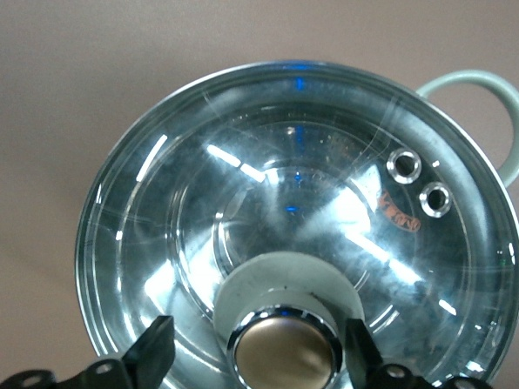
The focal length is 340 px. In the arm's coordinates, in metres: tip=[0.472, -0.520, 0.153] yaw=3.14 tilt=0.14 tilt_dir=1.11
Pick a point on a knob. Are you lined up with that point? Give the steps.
Knob: pixel (287, 352)
Where the gripper would land: (260, 340)
Gap right in the image ≈ 0.015 m
Gap up in the image ≈ 0.019 m (measured parallel to the ground, though from here the point appears below the landing spot)
Image right, in the arm's axes = (cos(yaw), sin(yaw)) = (cos(3.14), sin(3.14)) = (-1.000, 0.002)
Image up, in the arm's axes = (-sin(yaw), cos(yaw)) = (-0.002, -1.000)
Move = gap right · image right + gap up · image up = 0.015 · (-1.000, 0.002) + 0.019 · (-0.002, -1.000) = (-0.015, -0.019) m
Goal = tip + move = (0.472, -0.520) + (-0.015, -0.019) = (0.457, -0.539) m
Length of the move = √((-0.015)² + (-0.019)²) = 0.024 m
Lined up (within 0.02 m)? 0.024 ≥ 0.02, so no
